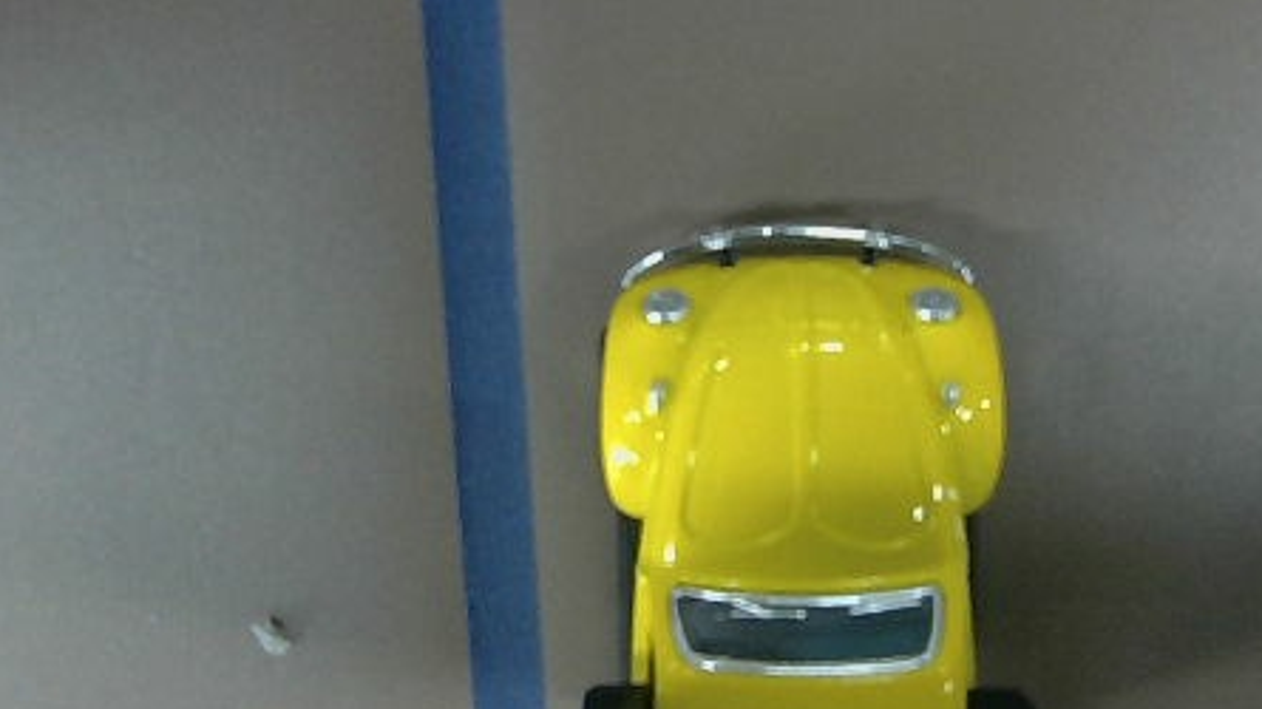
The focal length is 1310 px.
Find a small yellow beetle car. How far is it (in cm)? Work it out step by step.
Position in the image: (803, 375)
Endpoints: (636, 598), (968, 598)
Apparent size = 968 - 636 = 332 px
Actual size ~ 3.7 cm
Distance from the camera = focal length * actual size / apparent size = 1310 * 3.7 / 332 = 14.6 cm
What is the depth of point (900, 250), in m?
0.170
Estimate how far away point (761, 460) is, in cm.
14.5
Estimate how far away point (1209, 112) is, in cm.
16.9
